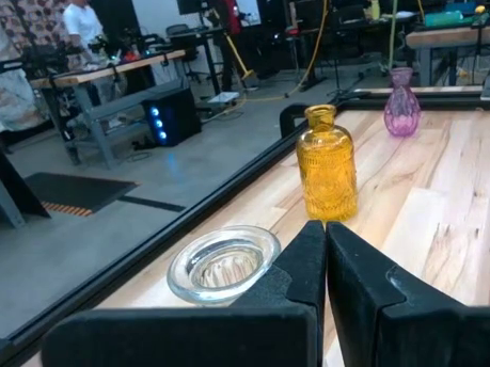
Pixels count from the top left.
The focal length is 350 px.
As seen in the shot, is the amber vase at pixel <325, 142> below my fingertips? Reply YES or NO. NO
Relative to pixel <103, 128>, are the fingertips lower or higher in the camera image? lower
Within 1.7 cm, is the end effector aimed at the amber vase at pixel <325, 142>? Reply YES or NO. NO
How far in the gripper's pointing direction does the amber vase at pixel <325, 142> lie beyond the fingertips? about 26.1 cm
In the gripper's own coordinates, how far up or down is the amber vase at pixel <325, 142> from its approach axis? 3.4 cm down
